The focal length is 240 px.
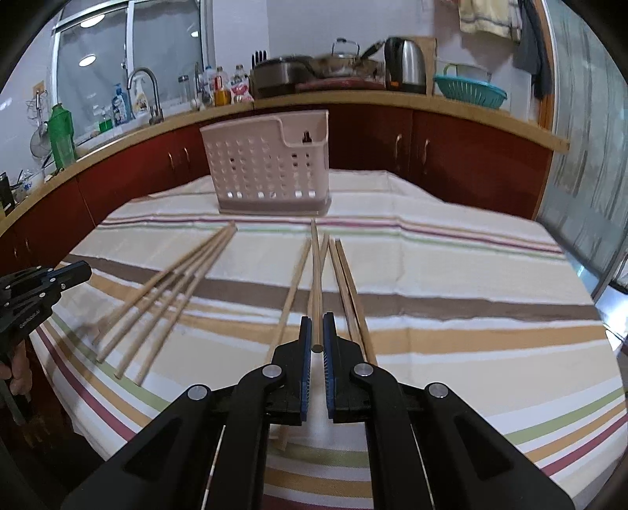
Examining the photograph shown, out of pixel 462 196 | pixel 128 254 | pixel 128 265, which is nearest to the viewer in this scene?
pixel 128 265

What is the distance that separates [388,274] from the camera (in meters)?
0.240

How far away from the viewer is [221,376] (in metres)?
0.164

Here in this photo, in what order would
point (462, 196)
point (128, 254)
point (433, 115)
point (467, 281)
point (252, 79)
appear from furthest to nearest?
point (252, 79)
point (462, 196)
point (433, 115)
point (128, 254)
point (467, 281)

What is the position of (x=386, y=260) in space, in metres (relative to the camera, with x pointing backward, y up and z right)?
(-0.258, 0.005, 0.079)

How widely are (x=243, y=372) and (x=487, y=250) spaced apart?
0.318m

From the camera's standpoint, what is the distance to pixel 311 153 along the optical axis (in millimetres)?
288

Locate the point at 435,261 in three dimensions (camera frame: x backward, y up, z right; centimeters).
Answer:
(-25.2, 0.4, 13.7)

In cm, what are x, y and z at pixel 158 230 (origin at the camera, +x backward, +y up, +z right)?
(-35.6, 6.0, -27.5)

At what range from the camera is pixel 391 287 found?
8.85 inches

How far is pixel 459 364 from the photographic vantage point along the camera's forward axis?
0.509ft

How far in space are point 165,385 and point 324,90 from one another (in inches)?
38.60

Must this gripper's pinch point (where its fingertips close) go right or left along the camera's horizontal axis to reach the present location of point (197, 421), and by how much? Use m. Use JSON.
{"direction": "left", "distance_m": 0.033}

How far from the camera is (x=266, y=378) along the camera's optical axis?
70 mm

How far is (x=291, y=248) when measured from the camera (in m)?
0.286

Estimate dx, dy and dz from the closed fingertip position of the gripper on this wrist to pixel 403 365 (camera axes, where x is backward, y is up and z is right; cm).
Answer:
(-3.3, -4.0, 6.6)

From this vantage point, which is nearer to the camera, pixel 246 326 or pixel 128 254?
pixel 246 326

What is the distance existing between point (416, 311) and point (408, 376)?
6.5 cm

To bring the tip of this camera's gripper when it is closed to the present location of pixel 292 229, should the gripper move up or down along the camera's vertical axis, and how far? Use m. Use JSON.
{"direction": "up", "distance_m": 0.083}

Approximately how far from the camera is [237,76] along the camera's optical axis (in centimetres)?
100.1

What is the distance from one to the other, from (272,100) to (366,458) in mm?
1053

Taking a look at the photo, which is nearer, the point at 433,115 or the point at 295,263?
the point at 295,263

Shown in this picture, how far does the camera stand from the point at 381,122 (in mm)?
573

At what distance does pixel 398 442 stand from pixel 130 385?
0.223 meters

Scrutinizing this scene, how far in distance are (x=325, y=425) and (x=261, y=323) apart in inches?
4.10

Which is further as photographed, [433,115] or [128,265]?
[433,115]

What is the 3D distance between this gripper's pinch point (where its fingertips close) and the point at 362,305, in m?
0.091
